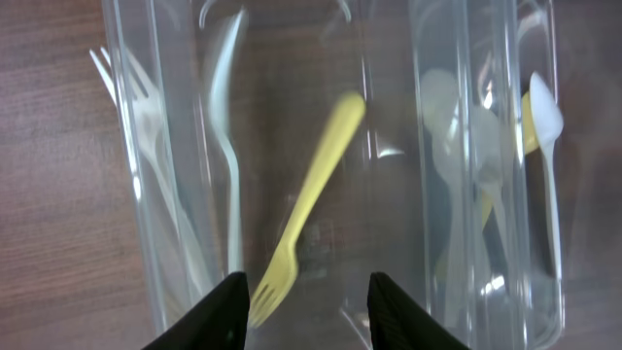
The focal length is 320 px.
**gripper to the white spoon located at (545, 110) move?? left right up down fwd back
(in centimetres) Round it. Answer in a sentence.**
It needs 17 centimetres to the right, 1 centimetre up and 16 centimetres forward.

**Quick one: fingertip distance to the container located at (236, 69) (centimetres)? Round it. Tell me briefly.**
Around 16 centimetres to the container located at (236, 69).

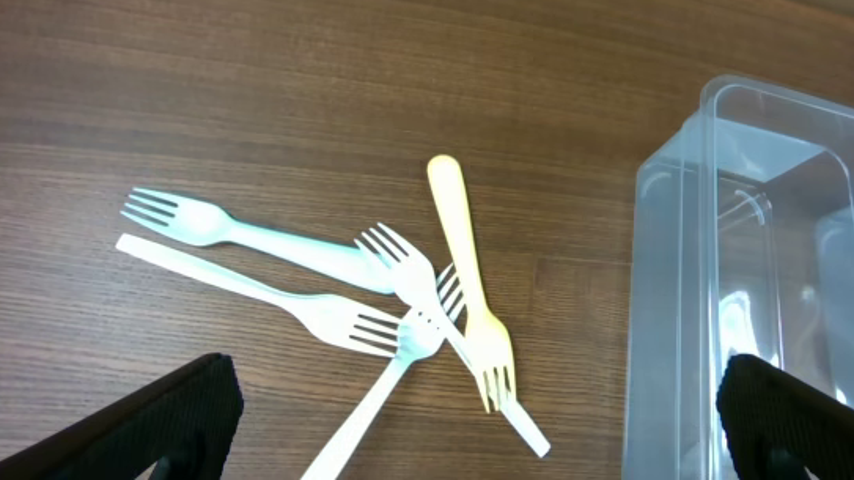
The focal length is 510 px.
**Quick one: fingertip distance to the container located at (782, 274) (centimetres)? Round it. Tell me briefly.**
Around 35 centimetres to the container located at (782, 274).

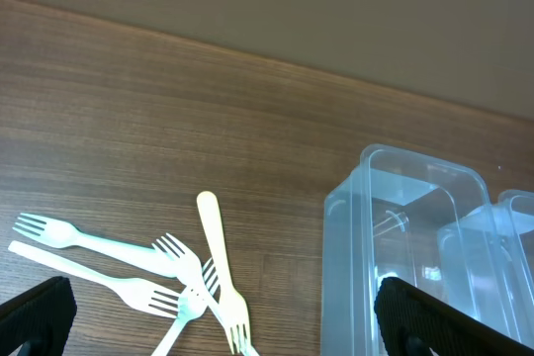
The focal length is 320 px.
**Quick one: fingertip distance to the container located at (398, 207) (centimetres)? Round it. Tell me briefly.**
Around 36 centimetres to the container located at (398, 207).

